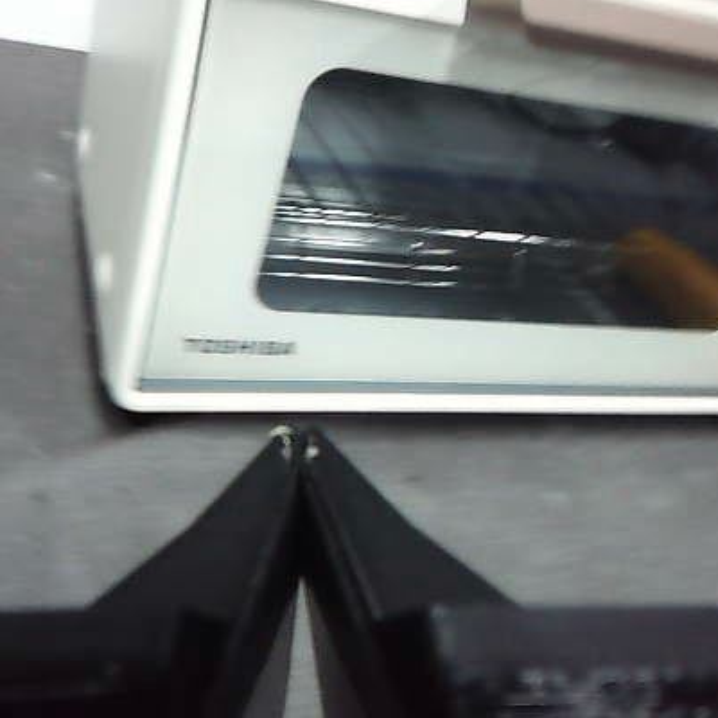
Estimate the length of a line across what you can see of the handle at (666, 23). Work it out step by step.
Physical span: about 1.4 cm
Edges: (662, 51), (669, 7)
Span in pixels = sqrt((669 - 662)^2 + (51 - 7)^2) = 45 px
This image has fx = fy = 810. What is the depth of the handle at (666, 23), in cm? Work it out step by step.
Distance from the camera = focal length * physical span / span in pixels = 810 * 1.4 / 45 = 25.2 cm
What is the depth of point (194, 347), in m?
0.298
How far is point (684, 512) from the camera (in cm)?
36.4
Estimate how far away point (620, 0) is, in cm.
25.0
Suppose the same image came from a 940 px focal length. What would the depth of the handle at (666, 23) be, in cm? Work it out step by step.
Distance from the camera = focal length * physical span / span in pixels = 940 * 1.4 / 45 = 29.2 cm
